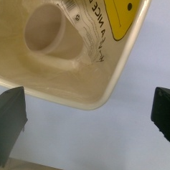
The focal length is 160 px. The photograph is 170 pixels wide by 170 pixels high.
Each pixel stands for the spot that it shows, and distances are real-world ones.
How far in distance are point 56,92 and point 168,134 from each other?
13.9 centimetres

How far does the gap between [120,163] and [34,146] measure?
22.1 cm

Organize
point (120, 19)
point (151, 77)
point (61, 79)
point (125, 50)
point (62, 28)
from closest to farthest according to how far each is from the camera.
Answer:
1. point (125, 50)
2. point (120, 19)
3. point (61, 79)
4. point (62, 28)
5. point (151, 77)

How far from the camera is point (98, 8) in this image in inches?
9.83

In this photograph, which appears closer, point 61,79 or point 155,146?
point 61,79

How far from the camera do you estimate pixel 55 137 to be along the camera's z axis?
36.6 centimetres

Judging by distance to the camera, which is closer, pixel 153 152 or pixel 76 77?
pixel 76 77

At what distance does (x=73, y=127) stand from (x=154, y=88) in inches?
7.80

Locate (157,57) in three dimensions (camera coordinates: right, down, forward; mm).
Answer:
(145, -56, 322)

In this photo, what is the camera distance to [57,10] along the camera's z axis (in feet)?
0.904

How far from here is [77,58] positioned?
1.002ft

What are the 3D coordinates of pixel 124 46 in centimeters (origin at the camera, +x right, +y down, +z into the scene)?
(4.2, -4.1, 17.0)

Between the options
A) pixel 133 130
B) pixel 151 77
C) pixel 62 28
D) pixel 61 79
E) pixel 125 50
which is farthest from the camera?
pixel 133 130

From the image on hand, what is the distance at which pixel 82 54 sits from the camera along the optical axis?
30.3cm

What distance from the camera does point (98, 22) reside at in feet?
0.849

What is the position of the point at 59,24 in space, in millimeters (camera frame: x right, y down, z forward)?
(-47, -111, 284)

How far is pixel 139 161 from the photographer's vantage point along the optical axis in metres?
0.404

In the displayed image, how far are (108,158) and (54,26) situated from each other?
0.335 meters

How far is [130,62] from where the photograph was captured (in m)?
0.322

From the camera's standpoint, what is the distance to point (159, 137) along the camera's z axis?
1.264 ft

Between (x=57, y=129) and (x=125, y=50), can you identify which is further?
(x=57, y=129)

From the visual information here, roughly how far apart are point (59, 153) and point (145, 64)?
0.287 meters

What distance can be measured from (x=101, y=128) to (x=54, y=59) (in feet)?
0.630
